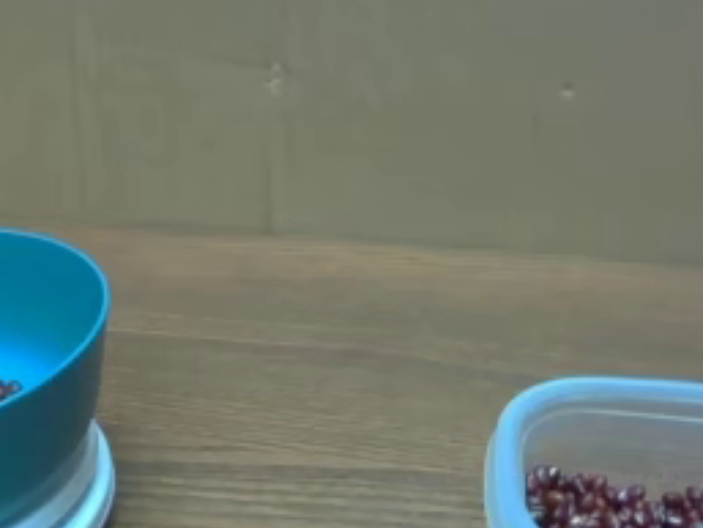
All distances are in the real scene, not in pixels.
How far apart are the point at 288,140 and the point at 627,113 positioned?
0.22 m

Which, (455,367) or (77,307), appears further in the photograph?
(455,367)

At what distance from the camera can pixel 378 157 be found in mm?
621

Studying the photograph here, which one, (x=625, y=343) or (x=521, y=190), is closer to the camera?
(x=625, y=343)

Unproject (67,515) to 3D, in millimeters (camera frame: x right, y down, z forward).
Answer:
(-111, 98, 333)

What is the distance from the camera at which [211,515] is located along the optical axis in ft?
1.23

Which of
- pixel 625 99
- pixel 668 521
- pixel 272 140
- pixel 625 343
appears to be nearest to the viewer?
pixel 668 521

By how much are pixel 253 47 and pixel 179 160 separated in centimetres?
10.1

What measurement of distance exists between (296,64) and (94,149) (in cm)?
16.8

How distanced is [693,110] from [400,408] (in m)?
0.28

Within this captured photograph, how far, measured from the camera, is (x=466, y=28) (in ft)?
1.90

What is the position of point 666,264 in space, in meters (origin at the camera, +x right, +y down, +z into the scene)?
(0.205, 0.000, 0.626)

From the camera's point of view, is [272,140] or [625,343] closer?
[625,343]

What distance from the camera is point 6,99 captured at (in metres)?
0.64

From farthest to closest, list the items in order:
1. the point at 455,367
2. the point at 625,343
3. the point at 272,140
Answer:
the point at 272,140, the point at 625,343, the point at 455,367

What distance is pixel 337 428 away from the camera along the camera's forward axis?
1.438ft

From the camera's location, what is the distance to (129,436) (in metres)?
0.42

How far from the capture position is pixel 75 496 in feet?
1.08

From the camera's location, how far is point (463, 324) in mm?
541

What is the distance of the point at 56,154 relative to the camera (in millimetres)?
652

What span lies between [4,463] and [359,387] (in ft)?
0.74

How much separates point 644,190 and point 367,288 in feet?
0.63

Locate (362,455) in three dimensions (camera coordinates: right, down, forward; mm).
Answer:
(3, 89, 419)
